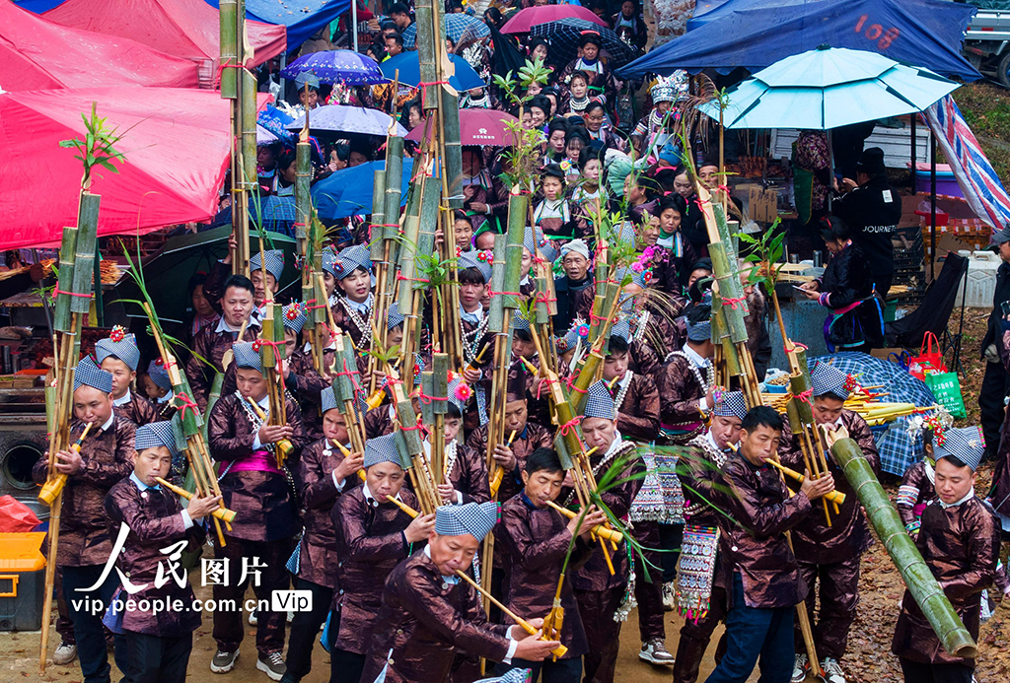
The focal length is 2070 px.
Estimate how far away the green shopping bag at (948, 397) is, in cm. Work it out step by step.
Endpoints: (945, 372), (955, 417)
Actual size ≈ 32.0 cm
Size in pixels = √((955 − 945)² + (417 − 372)²) = 46 px
Distance = focal length × actual size ÷ size in pixels = 2070 × 32.0 ÷ 46 = 1440.0 cm
